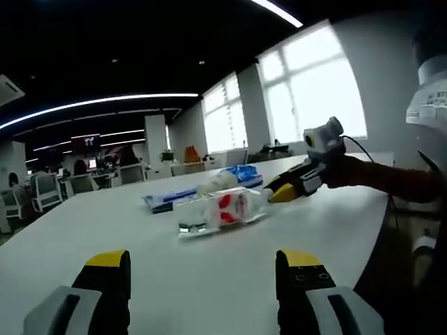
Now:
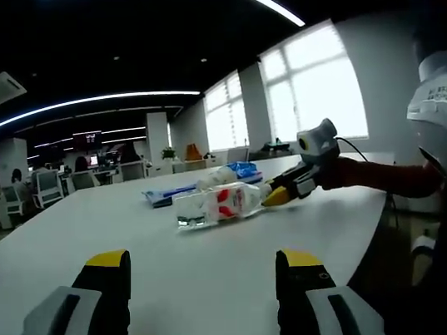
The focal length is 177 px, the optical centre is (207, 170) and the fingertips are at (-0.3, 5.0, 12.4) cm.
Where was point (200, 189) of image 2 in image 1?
[201, 194]
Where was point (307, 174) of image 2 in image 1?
[313, 171]
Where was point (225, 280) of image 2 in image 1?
[228, 288]
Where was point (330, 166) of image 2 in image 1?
[335, 165]
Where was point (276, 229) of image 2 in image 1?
[280, 233]
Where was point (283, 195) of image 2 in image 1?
[290, 192]
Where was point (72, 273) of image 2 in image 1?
[73, 275]
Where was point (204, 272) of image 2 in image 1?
[207, 280]
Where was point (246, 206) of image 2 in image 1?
[248, 212]
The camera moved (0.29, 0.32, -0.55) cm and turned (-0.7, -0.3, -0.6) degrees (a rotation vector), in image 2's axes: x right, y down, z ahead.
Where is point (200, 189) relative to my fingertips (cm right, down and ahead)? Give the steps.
In image 1: (201, 194)
Lens distortion: small
Corrected for the turn = (201, 194) rotated by (0.7, 0.3, 0.6) degrees = (202, 192)
Parallax in y = 192 - 189 = 3 px, too small to triangulate
Depth by eye ≈ 29.1 cm
Right of the camera = (x - centre x) * depth / focal length = (200 - 207) * 29.1 / 177 = -1.2 cm
Down from the camera = (y - centre y) * depth / focal length = (189 - 170) * 29.1 / 177 = 3.1 cm
From the fingertips = (right, down, depth) - fingertips = (-1.2, 3.1, 29.1) - (-0.3, 5.0, 12.4) = (-0.9, -1.9, 16.7) cm
Between the fingers? no
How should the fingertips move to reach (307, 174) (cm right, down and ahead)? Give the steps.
In image 1: (313, 171)
Lens distortion: too large to triangulate
Depth by eye ≈ 27.7 cm
Right of the camera ≈ 17.6 cm
Down from the camera ≈ 0.7 cm
From the fingertips = (right, down, depth) - fingertips = (17.6, 0.7, 27.7) - (-0.3, 5.0, 12.4) = (17.9, -4.3, 15.3) cm
Between the fingers? no
